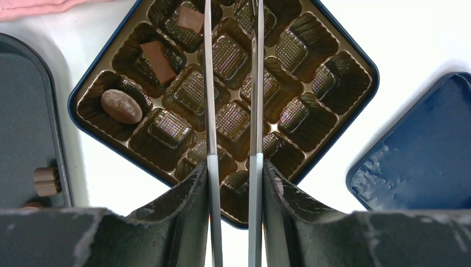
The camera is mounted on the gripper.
**Question:** So in this frame, is the box at x=345, y=84 off to the right or the left of the gripper?
**Answer:** right

**Question:** Does the distance from the fingertips to the tray at x=22, y=128, in a straight line, come to more than 0.5 m? True or false?
**Answer:** false

**Question:** Does the gripper overshoot the box at x=345, y=84 with its fingertips when it advances 0.22 m in its pointing direction? True or false?
**Answer:** true

